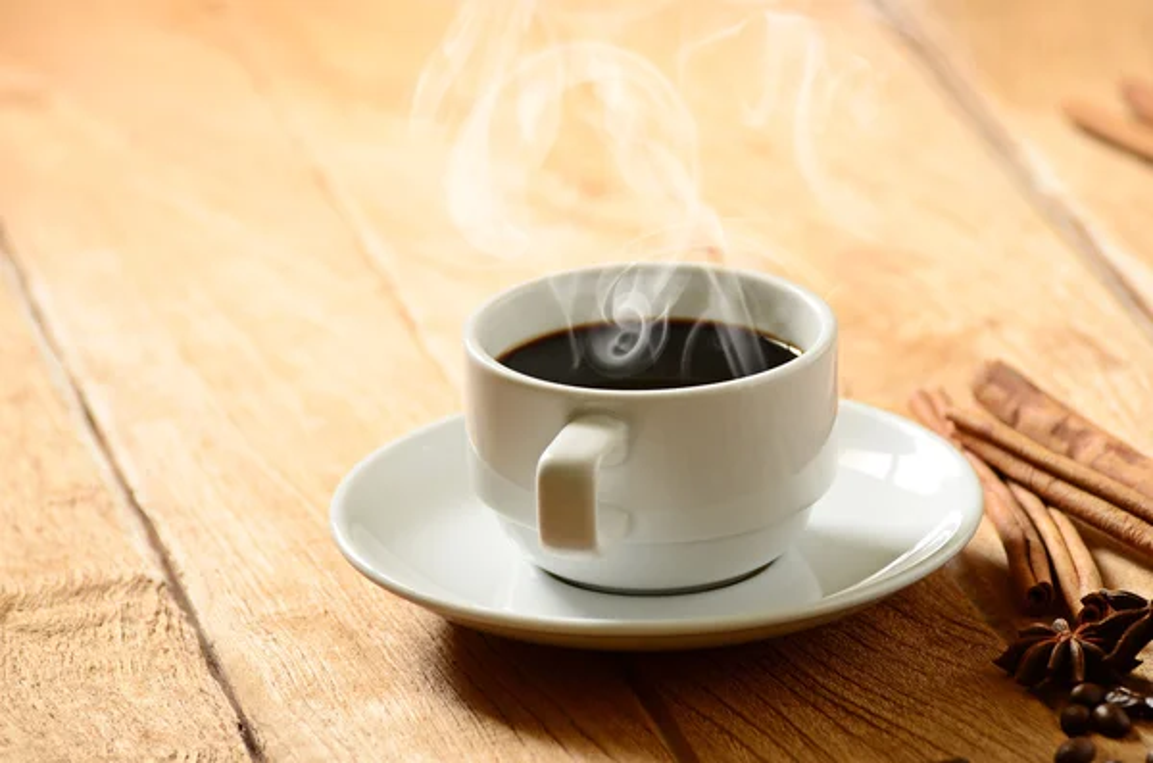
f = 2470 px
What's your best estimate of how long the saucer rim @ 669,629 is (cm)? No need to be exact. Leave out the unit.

13

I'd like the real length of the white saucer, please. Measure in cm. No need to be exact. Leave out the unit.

15

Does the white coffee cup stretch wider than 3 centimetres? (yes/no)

yes

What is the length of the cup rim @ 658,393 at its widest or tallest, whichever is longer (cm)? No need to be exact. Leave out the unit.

8

